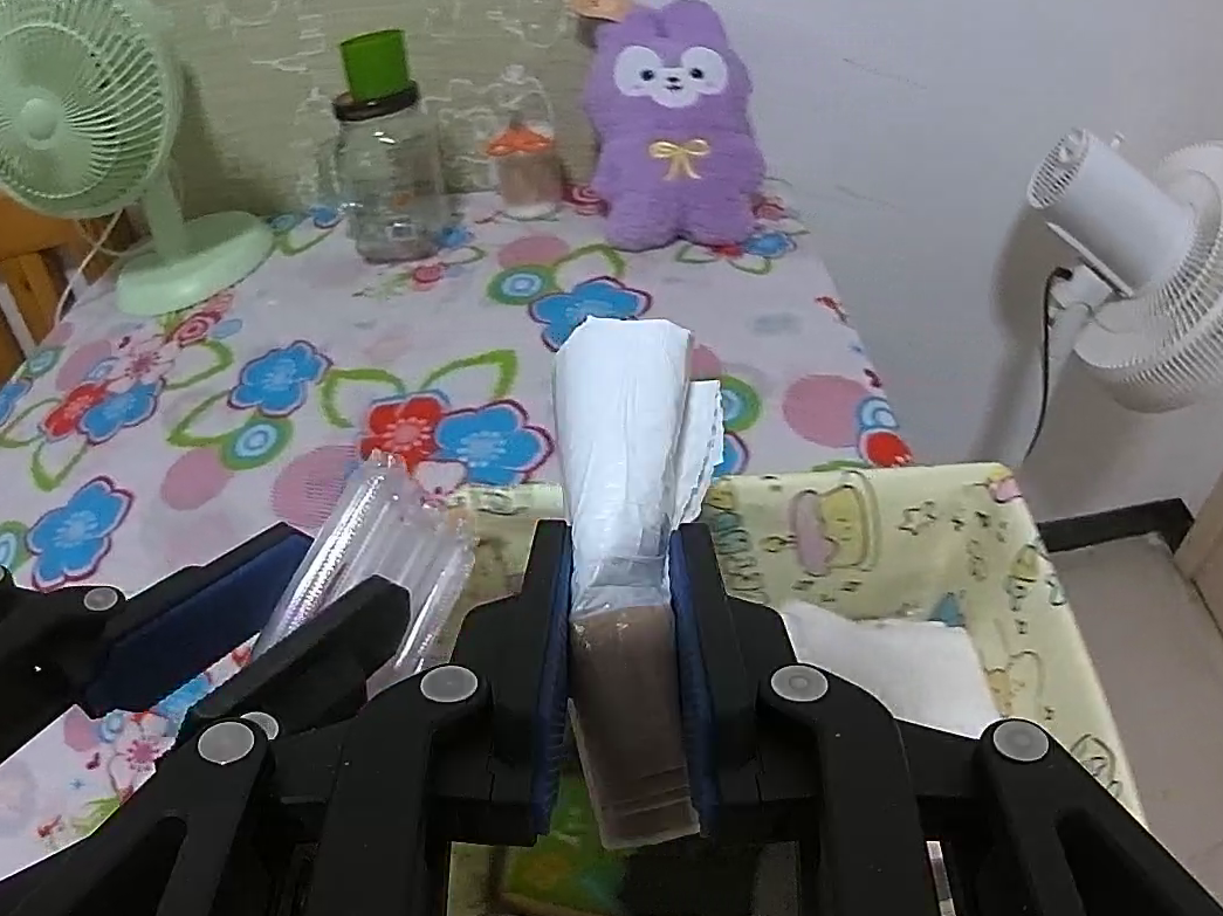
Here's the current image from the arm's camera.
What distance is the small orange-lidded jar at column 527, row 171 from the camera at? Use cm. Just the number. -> 59.4
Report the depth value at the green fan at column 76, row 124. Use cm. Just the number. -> 39.6
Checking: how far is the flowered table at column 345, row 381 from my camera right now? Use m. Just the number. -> 0.449
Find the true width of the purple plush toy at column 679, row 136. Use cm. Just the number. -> 12.9
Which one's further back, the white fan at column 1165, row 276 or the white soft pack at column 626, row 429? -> white fan
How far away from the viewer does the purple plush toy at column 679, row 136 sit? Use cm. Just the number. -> 53.3
